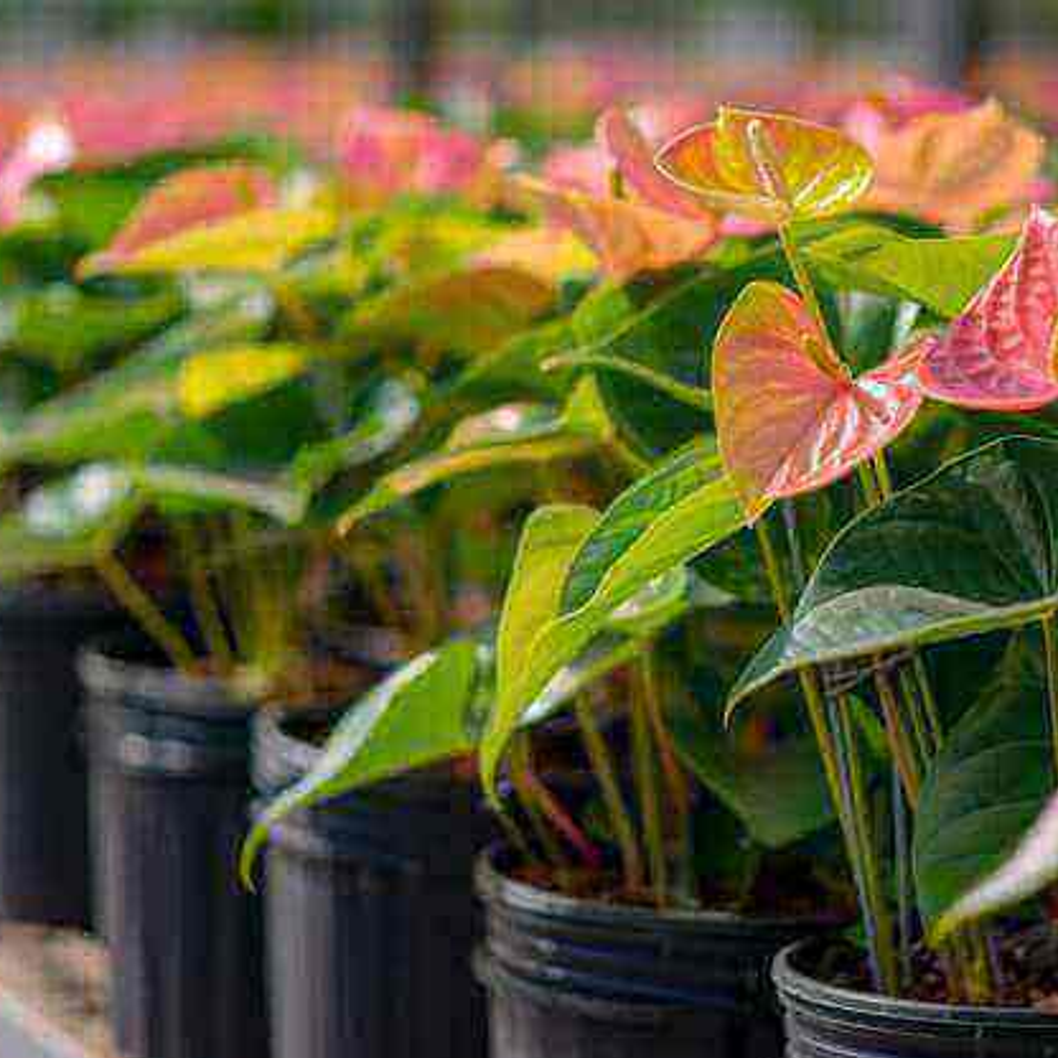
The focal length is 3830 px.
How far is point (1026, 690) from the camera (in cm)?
113.8
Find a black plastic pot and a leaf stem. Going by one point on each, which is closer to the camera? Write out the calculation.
Black plastic pot: pixel (174, 863), depth ~ 171.2 cm
Leaf stem: pixel (838, 779), depth ~ 121.7 cm
Depths: 121.7 < 171.2
Answer: leaf stem
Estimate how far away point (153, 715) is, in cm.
171.6
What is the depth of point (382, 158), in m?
1.753
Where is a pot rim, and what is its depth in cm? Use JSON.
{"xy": [942, 1013], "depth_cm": 108.4}
